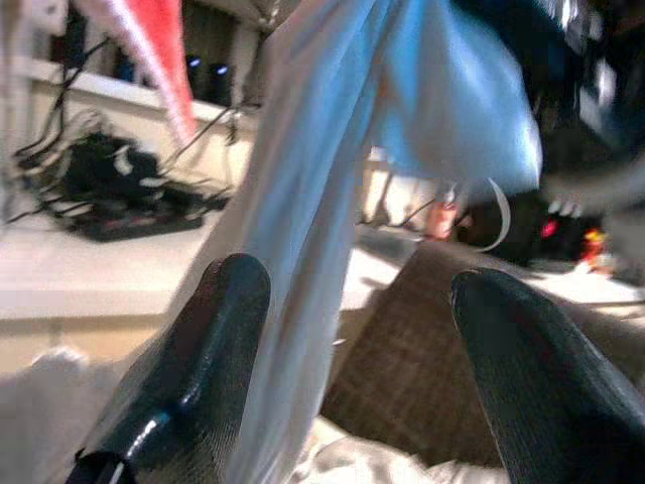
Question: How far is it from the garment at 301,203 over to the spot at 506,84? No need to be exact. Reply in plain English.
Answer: Roughly 0.07m in a straight line.

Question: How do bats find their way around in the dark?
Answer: Many bats use echolocation, making high-pitched calls and listening for the echoes.

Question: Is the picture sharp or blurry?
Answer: Rather blurry

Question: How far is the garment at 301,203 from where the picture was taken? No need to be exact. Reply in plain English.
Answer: Around 0.13m.

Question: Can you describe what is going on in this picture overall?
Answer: Two dark gripper fingers reach in from the bottom of the view, with a pale blue and white cloth hanging between them. Behind it are a light-coloured ledge with a tangle of black cables and equipment, a brown textured surface, and a bit of red fabric at the top.

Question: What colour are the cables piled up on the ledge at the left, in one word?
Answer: Black

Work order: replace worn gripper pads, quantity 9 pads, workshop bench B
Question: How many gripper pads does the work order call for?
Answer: 9 pads

